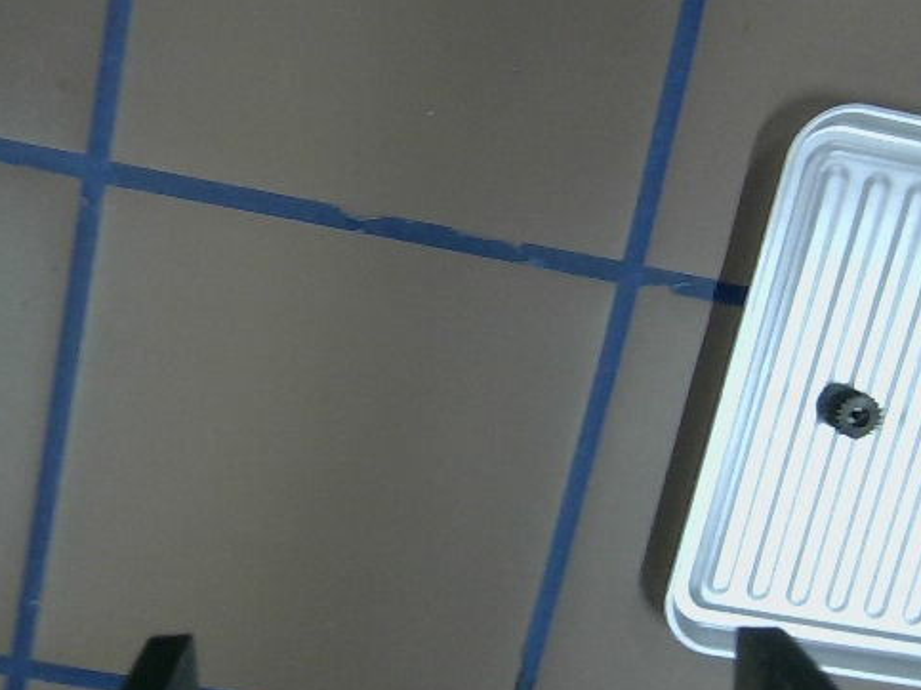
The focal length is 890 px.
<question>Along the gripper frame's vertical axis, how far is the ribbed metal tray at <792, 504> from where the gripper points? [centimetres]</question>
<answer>Down by 5.2 cm</answer>
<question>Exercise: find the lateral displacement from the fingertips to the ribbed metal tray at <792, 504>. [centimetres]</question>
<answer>Right by 17.5 cm</answer>
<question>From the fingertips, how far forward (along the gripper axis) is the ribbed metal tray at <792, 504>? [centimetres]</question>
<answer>25.6 cm</answer>
